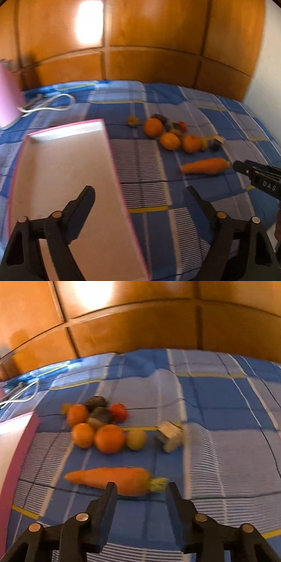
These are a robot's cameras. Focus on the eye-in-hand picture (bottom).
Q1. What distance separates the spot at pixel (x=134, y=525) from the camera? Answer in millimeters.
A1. 134

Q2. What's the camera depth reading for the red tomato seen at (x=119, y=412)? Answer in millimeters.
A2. 241

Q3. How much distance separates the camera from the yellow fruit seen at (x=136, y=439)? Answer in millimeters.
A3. 198

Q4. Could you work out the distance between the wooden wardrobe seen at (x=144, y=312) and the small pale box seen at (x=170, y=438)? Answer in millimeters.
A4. 383

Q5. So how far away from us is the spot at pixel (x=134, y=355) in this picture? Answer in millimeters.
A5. 413

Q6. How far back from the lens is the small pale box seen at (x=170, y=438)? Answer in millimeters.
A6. 178

